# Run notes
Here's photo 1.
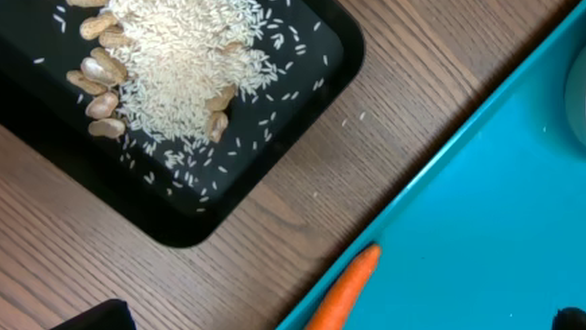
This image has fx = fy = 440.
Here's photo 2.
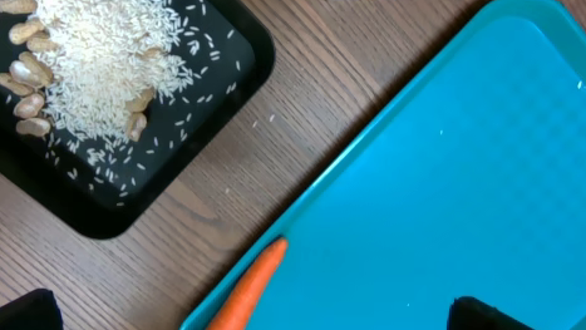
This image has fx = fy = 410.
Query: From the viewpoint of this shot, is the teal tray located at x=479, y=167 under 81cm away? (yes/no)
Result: yes
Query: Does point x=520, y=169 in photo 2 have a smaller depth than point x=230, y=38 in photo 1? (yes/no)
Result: no
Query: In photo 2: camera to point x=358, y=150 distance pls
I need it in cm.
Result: about 32.5cm
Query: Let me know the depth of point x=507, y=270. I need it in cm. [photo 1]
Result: about 32.8cm
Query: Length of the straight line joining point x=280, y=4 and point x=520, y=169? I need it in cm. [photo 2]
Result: about 23.9cm
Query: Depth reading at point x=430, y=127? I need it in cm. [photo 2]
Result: about 33.4cm
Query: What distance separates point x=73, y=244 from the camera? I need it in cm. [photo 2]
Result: about 30.7cm
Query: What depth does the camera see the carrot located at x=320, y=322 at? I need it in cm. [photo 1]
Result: about 32.0cm
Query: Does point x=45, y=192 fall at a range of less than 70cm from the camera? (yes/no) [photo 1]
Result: yes
